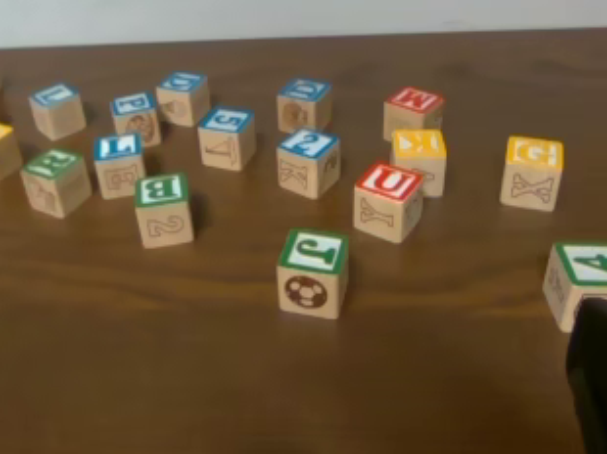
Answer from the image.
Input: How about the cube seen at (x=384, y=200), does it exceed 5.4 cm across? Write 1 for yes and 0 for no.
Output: 0
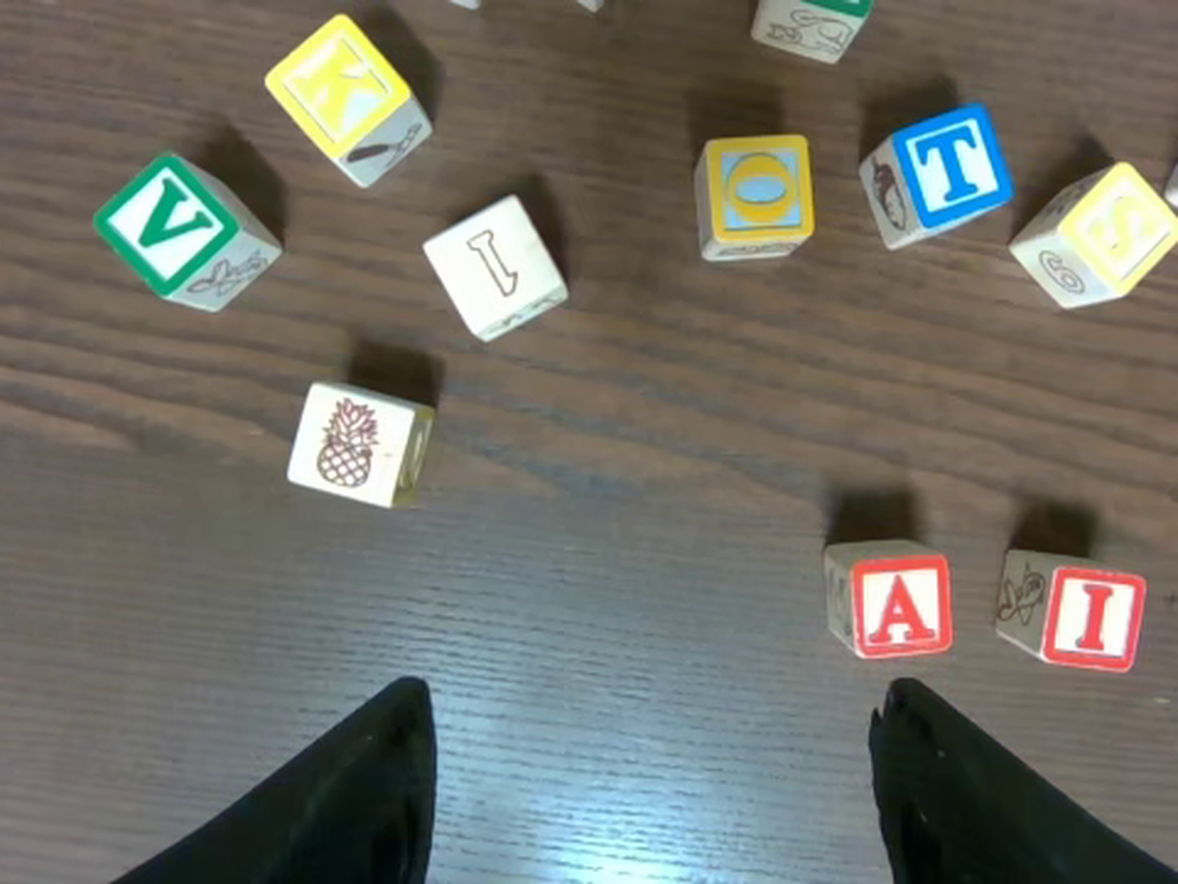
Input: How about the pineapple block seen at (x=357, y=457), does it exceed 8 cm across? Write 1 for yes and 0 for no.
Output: 0
